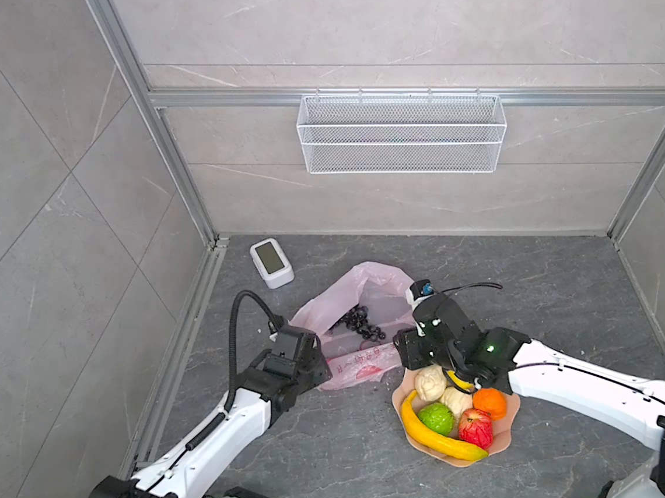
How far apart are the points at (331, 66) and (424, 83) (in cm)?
20.3
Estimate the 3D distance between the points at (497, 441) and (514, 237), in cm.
61.1
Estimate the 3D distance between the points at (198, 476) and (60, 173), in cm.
58.8
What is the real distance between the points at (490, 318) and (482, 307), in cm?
3.6
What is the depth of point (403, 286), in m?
0.979
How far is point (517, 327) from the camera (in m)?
1.037
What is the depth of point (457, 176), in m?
1.113
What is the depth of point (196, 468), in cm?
46.3
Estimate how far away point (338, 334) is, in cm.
101.7
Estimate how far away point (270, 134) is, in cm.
102.8
